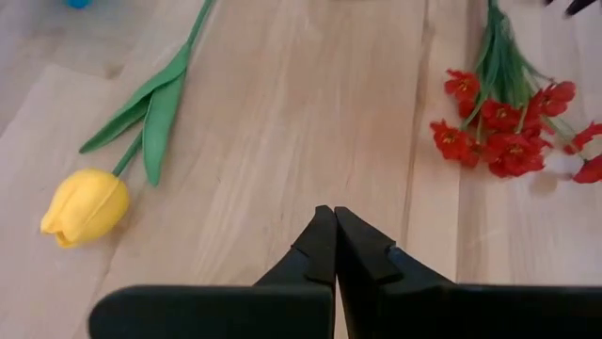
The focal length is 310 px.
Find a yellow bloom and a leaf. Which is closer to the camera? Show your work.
Yellow bloom: pixel (90, 201), depth ≈ 16.9 cm
Leaf: pixel (166, 94), depth ≈ 22.1 cm
Depths: 16.9 < 22.1
Closer to the camera: yellow bloom
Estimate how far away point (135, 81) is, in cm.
22.8
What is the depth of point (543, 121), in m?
0.289
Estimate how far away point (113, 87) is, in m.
0.223
